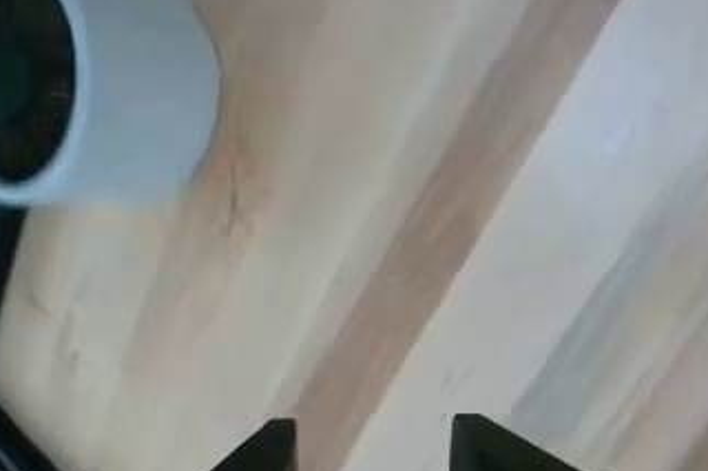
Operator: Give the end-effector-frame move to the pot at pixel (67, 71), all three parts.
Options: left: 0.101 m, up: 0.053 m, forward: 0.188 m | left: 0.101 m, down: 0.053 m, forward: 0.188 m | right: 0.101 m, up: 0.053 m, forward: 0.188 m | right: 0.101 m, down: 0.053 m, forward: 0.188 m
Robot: left: 0.101 m, up: 0.053 m, forward: 0.188 m
